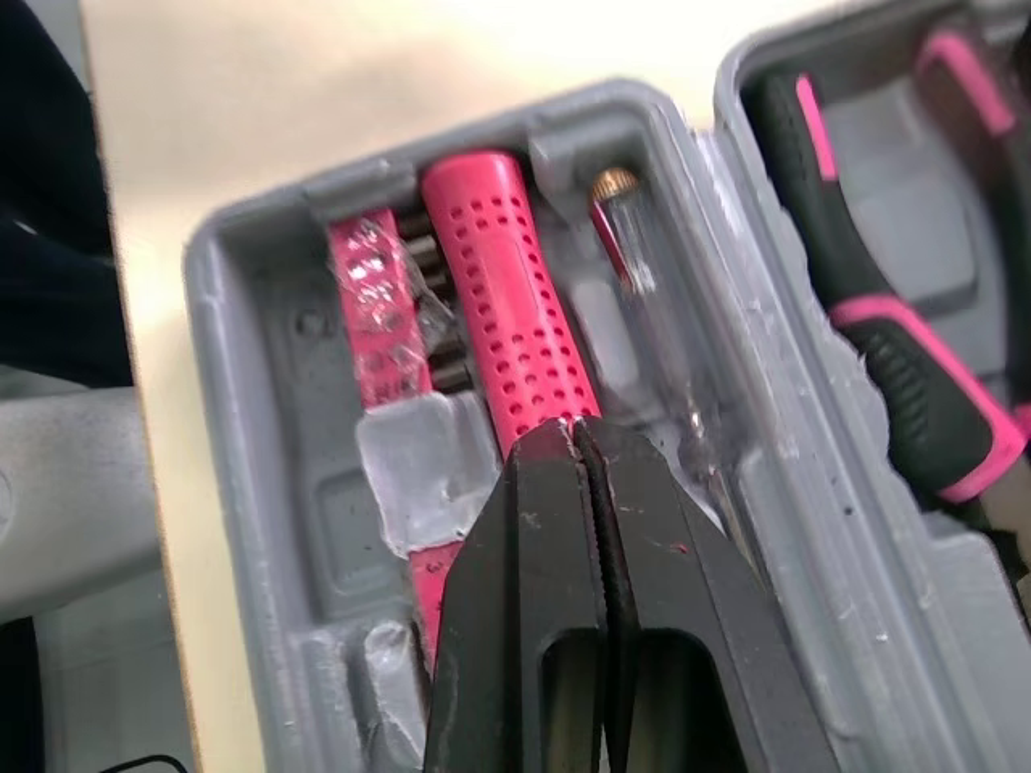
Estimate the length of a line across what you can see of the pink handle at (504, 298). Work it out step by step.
Physical size ≈ 2.0 cm
Opposite edges: (465, 311), (552, 283)
Size in the image = √((552 − 465)² + (311 − 283)²) = 91 px
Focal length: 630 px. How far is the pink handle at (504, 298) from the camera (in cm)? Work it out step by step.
Distance = focal length × physical size / size in the image = 630 × 2.0 / 91 = 13.8 cm
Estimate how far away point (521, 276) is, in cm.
13.9
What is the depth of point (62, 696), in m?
0.79
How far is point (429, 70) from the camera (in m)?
0.17
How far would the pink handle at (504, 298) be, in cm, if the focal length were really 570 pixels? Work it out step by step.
Distance = focal length × physical size / size in the image = 570 × 2.0 / 91 = 12.5 cm
